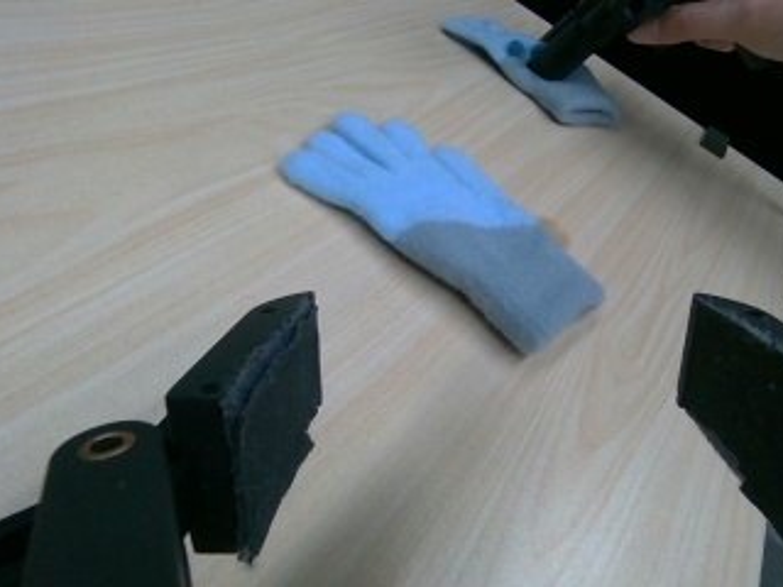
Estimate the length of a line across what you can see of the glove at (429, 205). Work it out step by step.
Actual size ≈ 13.0 cm
Edges: (327, 130), (579, 316)
Size in the image = sqrt((579 - 327)^2 + (316 - 130)^2) = 313 px
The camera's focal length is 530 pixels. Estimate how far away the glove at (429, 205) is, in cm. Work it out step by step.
Depth = focal length * actual size / size in the image = 530 * 13.0 / 313 = 22.0 cm
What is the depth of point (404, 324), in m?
0.181
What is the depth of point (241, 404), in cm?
6.7
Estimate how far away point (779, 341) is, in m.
0.078
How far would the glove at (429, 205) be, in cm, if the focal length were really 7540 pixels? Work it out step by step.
Depth = focal length * actual size / size in the image = 7540 * 13.0 / 313 = 313.2 cm
